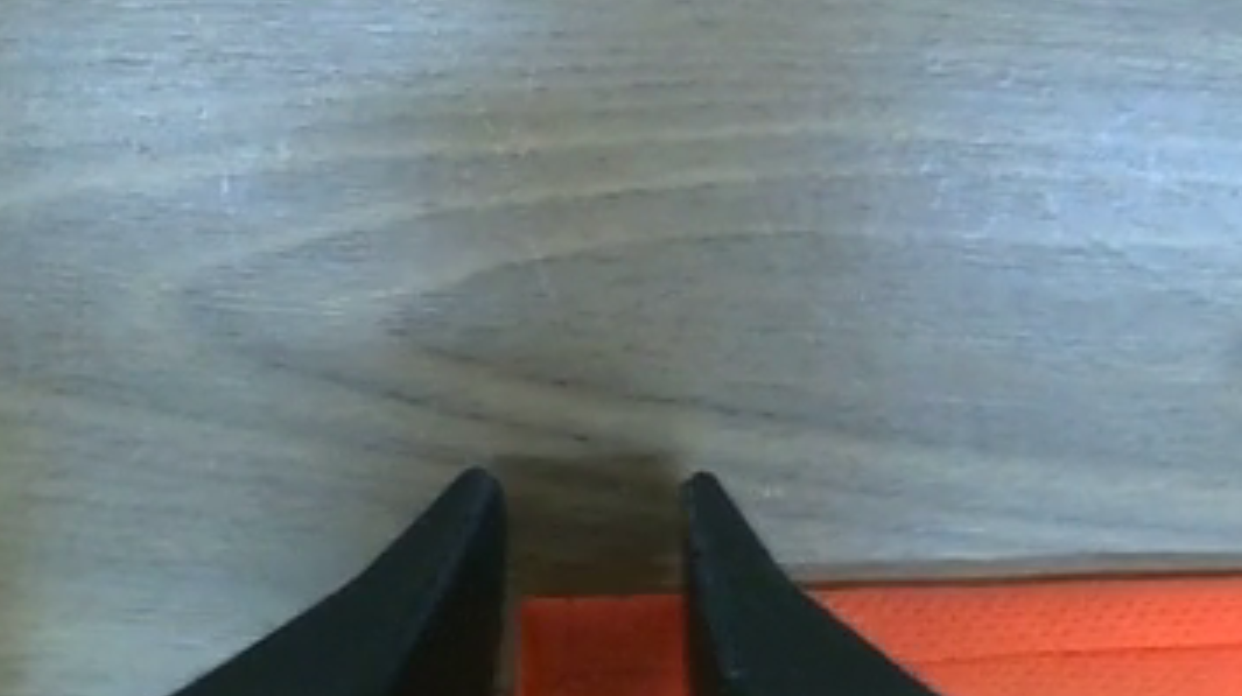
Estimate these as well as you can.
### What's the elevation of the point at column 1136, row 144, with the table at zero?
Relative to the table, the height of the point at column 1136, row 144 is 0.000 metres.

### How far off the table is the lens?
The camera is 0.151 metres above the table.

